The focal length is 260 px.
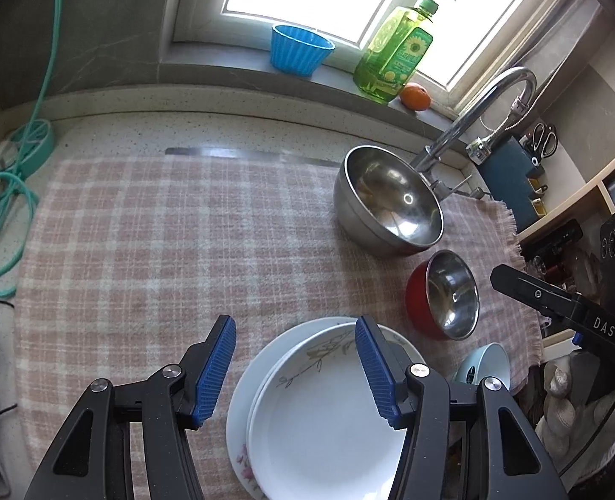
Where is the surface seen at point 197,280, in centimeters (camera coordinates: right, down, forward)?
(-10.0, 2.8, 22.2)

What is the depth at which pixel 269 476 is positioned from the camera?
5.46 inches

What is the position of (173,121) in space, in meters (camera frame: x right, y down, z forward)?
(-0.210, -0.205, 0.338)

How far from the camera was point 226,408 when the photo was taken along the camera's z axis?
7.19 inches

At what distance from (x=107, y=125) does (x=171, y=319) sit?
1.107 ft

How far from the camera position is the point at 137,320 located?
18.4 cm

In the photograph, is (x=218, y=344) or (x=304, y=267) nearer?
(x=218, y=344)

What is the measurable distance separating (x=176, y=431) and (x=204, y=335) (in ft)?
0.554

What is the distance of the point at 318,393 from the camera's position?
0.648 feet

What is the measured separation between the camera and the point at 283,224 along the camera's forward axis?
0.288m

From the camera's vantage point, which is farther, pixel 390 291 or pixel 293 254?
pixel 390 291

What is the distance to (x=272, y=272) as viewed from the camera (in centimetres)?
25.5

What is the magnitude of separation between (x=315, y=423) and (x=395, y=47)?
1.791ft

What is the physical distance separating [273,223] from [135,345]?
0.187 meters

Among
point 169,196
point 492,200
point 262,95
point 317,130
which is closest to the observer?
point 169,196

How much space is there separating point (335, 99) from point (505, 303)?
52.7 cm

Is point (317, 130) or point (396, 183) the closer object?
point (396, 183)

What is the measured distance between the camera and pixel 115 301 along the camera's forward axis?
0.181 m

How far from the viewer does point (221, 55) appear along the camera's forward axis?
33.1cm

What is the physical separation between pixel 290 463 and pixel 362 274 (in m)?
0.213

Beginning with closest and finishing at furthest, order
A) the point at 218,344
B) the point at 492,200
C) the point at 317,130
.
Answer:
the point at 218,344 < the point at 317,130 < the point at 492,200

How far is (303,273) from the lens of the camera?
10.55 inches

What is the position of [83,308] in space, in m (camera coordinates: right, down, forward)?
(-0.198, 0.052, 0.164)
